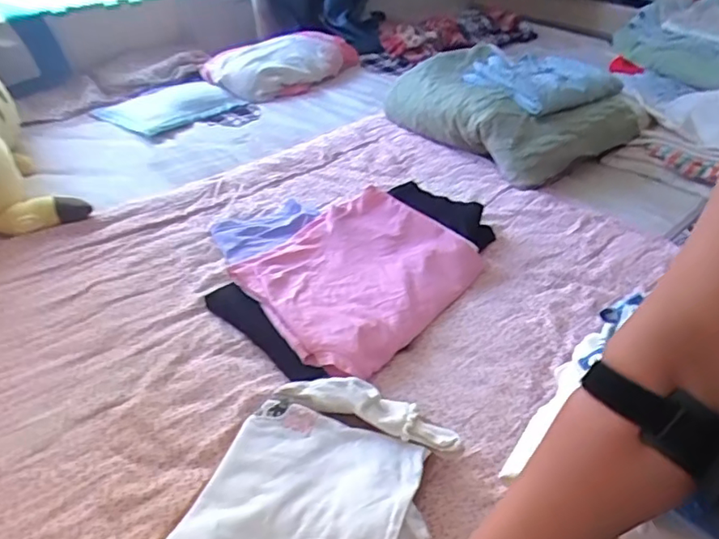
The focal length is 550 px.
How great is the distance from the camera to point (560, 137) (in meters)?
1.153

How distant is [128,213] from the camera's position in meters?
1.011

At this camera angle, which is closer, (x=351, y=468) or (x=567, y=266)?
(x=351, y=468)

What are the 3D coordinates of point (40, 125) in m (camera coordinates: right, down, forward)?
(-0.774, -0.351, 1.336)

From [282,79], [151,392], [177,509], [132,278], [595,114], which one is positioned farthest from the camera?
[282,79]

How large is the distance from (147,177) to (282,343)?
63.0 centimetres

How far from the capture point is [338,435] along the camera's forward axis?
23.84 inches

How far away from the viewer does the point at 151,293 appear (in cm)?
84.5

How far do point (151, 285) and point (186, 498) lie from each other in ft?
1.263

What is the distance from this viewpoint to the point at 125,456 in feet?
2.010

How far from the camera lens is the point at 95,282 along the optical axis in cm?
85.3

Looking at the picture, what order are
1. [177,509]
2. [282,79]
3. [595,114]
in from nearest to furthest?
[177,509], [595,114], [282,79]

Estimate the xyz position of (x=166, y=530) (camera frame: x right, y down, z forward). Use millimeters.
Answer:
(-190, 258, 543)

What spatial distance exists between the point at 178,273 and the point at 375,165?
53.6 cm

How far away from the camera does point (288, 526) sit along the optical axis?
51.5 cm

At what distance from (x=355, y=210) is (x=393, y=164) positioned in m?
0.332

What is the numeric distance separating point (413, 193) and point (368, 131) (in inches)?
15.22

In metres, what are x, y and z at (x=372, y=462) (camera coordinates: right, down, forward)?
(0.013, 0.203, 0.578)

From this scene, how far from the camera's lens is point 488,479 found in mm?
601

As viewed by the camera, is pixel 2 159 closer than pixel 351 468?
No

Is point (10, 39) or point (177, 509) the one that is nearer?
point (177, 509)

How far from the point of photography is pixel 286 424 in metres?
0.614

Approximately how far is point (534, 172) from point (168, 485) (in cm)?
90.7
